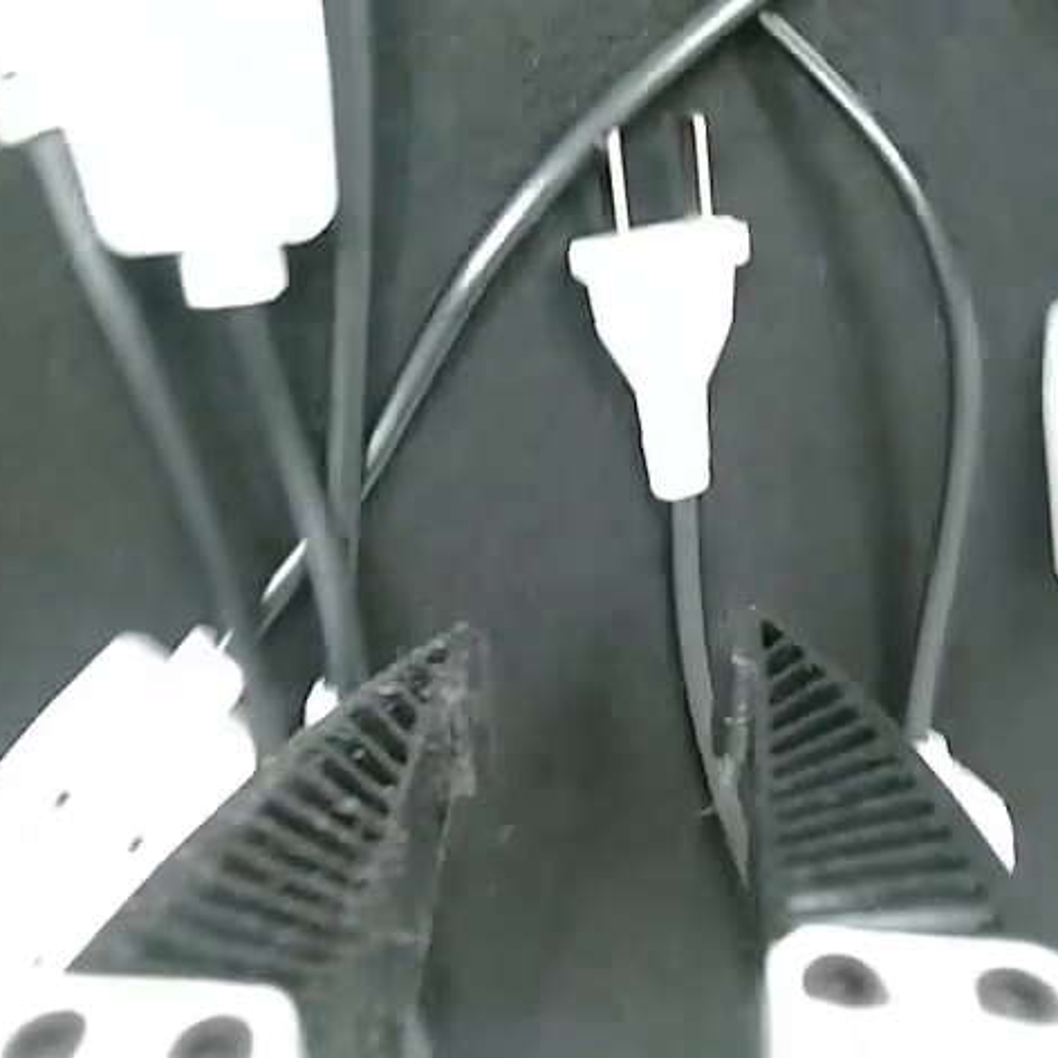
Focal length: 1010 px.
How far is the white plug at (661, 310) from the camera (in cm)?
14.7
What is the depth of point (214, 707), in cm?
15.1
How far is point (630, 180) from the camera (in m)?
0.146
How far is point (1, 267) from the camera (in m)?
0.136
